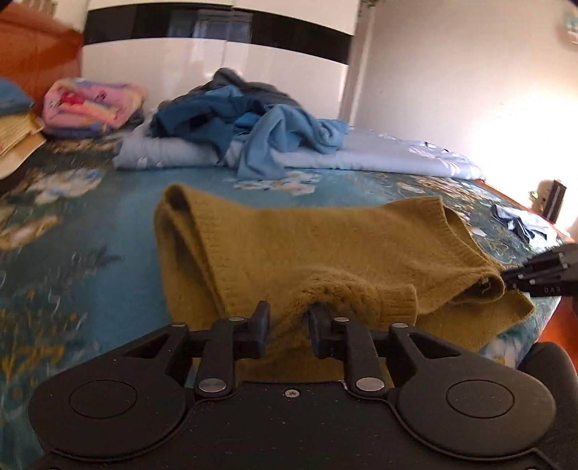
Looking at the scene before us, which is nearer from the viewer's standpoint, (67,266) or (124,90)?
(67,266)

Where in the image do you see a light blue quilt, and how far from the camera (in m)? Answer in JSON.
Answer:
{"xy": [379, 155], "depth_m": 0.793}

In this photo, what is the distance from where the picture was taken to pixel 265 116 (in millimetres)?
566

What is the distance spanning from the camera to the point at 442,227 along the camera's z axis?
0.340 m

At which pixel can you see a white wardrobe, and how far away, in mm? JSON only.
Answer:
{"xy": [216, 54], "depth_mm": 1516}

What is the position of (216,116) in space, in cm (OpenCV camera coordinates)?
(-18.4, -30.1, 58.1)

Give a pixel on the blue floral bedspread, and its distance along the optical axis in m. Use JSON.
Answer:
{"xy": [108, 224], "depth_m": 0.314}

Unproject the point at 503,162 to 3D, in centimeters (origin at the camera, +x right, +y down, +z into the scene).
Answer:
(186.8, -69.8, 176.8)

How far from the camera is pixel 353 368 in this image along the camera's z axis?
0.219ft

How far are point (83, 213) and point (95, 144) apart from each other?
576 mm

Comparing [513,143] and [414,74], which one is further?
[414,74]

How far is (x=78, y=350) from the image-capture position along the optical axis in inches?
5.63

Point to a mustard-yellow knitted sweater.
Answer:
(310, 246)

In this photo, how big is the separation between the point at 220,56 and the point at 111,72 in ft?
2.618

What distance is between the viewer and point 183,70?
148.6cm

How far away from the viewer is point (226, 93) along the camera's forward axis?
61.2cm

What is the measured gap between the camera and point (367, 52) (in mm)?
3091

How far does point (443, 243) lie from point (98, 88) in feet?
4.093

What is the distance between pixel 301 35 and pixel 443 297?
2.196 meters

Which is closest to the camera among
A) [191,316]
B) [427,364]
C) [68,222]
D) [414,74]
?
[427,364]

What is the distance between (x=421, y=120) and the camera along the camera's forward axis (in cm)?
255.9
